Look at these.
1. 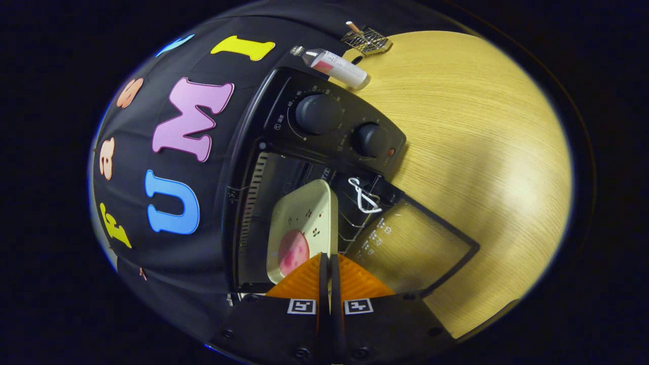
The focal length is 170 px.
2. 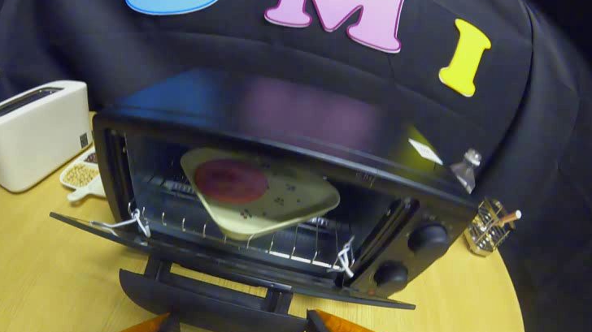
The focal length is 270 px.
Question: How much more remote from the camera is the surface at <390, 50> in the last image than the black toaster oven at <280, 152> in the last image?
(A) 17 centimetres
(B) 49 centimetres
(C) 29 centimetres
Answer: (B) 49 centimetres

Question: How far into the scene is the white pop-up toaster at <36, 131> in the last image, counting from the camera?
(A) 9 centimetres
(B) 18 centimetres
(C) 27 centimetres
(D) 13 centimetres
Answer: (C) 27 centimetres

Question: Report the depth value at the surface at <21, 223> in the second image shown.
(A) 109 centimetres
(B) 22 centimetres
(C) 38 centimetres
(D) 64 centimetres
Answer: (B) 22 centimetres

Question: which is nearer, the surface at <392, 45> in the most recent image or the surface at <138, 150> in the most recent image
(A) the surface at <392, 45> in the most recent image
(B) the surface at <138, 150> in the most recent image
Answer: (B) the surface at <138, 150> in the most recent image

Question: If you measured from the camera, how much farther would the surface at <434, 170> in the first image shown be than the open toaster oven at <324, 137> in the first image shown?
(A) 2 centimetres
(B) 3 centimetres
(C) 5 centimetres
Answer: (C) 5 centimetres

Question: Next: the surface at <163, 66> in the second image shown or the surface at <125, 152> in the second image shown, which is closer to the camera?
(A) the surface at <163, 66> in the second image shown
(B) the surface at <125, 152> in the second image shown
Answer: (B) the surface at <125, 152> in the second image shown

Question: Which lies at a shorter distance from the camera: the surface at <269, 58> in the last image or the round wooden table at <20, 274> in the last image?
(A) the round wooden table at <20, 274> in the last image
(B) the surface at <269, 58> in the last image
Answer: (A) the round wooden table at <20, 274> in the last image

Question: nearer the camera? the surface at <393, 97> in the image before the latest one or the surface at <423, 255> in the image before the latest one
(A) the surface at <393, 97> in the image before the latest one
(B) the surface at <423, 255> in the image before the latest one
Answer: (B) the surface at <423, 255> in the image before the latest one

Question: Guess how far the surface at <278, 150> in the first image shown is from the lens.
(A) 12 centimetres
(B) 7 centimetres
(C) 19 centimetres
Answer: (A) 12 centimetres

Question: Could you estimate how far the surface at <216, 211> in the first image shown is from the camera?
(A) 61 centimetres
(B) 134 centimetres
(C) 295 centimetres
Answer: (A) 61 centimetres

